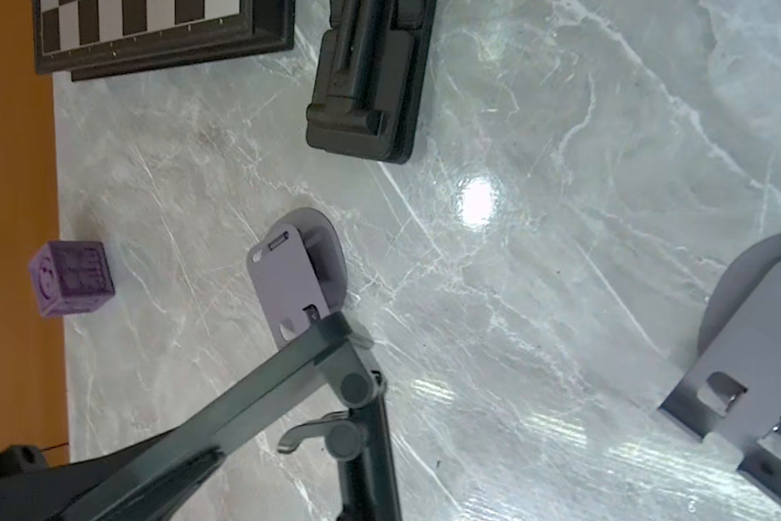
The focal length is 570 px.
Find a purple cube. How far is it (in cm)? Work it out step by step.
Position in the image: (70, 279)
Opposite edges: (31, 285), (109, 268)
Span in pixels = √((109 − 31)² + (285 − 268)²) = 80 px
Actual span ≈ 7.7 cm
Depth = focal length × actual span ÷ span in pixels = 570 × 7.7 ÷ 80 = 54.9 cm
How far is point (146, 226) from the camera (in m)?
0.544
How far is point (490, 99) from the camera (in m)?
0.321
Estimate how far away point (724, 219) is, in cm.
26.0
